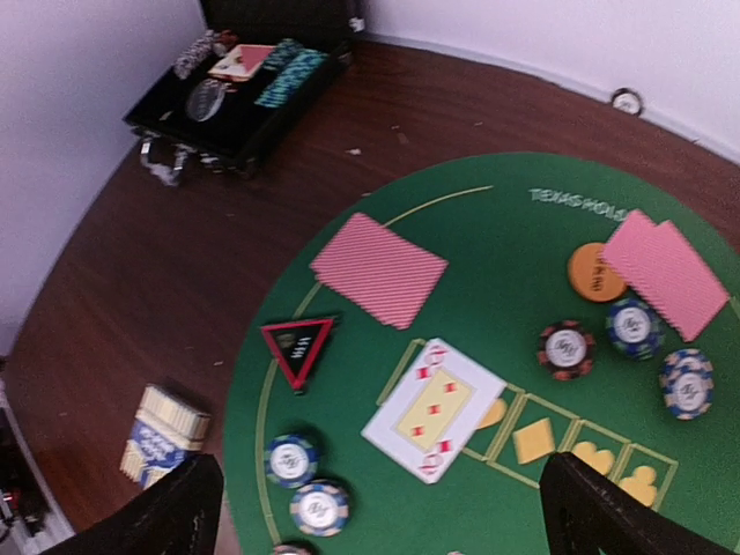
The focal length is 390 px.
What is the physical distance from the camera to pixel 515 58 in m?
0.394

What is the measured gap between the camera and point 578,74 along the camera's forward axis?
1.175 ft

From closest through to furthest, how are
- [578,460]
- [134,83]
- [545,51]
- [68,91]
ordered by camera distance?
[578,460] < [545,51] < [68,91] < [134,83]

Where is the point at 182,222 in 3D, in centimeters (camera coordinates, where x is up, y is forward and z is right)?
(5.8, 39.7, -21.5)

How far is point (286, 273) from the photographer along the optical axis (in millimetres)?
336

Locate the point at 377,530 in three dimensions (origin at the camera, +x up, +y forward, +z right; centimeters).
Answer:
(-18.1, 23.8, 0.1)

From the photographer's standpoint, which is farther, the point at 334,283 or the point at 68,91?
the point at 68,91

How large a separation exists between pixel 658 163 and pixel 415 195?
24.0 cm

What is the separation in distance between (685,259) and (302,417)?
336 millimetres

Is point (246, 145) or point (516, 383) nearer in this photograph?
point (516, 383)

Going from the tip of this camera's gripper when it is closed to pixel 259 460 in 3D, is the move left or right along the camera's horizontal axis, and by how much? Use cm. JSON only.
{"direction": "left", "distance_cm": 9.3}

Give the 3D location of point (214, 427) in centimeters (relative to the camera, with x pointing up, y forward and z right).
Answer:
(-12.9, 29.7, -13.7)

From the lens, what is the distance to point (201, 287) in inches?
13.98

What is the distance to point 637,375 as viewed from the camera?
236mm

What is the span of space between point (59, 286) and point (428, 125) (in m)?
0.521

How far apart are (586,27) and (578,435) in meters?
0.376

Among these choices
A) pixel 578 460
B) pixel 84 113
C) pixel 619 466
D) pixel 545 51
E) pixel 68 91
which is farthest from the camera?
pixel 84 113

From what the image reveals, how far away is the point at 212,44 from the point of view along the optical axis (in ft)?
1.619

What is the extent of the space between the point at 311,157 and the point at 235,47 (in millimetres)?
268

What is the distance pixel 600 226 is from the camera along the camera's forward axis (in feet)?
0.938

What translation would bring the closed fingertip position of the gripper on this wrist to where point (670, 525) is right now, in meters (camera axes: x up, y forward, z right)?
(0.006, -0.042, 0.055)

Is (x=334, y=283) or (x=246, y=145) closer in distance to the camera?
(x=334, y=283)

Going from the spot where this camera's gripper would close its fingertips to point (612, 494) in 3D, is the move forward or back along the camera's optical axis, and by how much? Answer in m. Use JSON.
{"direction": "back", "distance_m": 0.026}

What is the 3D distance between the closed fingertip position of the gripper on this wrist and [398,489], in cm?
18.3

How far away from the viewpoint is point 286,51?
416mm

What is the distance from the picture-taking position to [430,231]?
1.045ft

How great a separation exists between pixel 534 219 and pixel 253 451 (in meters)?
0.294
